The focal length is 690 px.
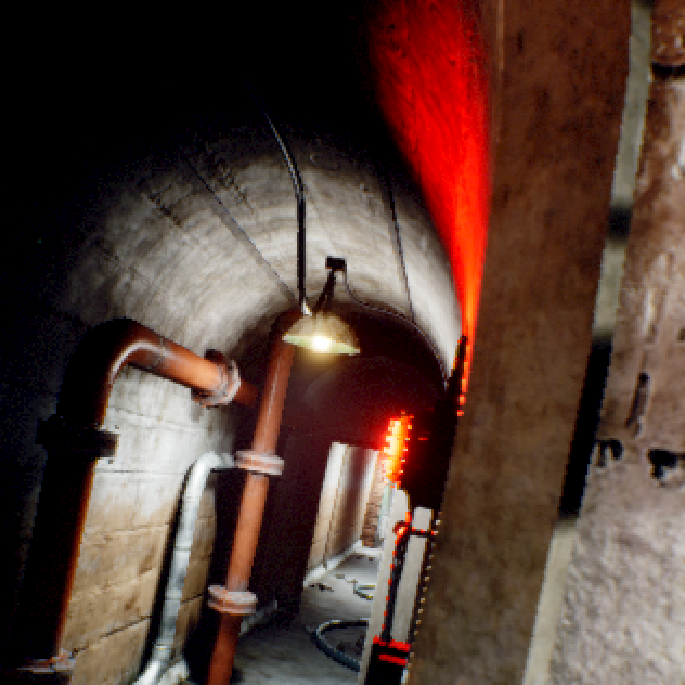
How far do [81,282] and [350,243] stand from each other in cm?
155

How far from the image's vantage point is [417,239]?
3.10 meters

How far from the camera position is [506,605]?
25.0 inches

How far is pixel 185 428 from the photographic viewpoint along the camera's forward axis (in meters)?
4.48

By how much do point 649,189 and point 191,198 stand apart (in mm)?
2767

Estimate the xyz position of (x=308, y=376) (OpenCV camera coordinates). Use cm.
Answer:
(-38, 39, 722)

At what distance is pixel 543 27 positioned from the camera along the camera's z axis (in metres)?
0.76

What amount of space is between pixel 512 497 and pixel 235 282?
3.75 meters

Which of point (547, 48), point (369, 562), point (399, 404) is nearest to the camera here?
point (547, 48)

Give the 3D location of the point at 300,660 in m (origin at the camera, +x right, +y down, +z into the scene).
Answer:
(-0.40, 2.98, 6.09)

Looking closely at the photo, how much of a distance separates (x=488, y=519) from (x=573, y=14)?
0.48 meters

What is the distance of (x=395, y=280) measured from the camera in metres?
4.26

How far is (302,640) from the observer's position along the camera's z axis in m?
6.79

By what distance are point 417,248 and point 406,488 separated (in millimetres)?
1657

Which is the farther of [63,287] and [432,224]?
[63,287]

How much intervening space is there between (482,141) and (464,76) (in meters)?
0.19

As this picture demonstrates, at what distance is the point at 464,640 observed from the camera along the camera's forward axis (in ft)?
2.16

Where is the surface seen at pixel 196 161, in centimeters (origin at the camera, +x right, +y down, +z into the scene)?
(-62, -72, 298)

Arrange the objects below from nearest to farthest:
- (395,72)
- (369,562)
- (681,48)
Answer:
1. (681,48)
2. (395,72)
3. (369,562)

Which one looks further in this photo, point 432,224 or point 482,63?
point 432,224

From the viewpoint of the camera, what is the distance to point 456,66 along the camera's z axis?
1.44 m

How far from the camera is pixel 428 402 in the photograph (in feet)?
27.0

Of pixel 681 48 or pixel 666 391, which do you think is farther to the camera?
pixel 681 48
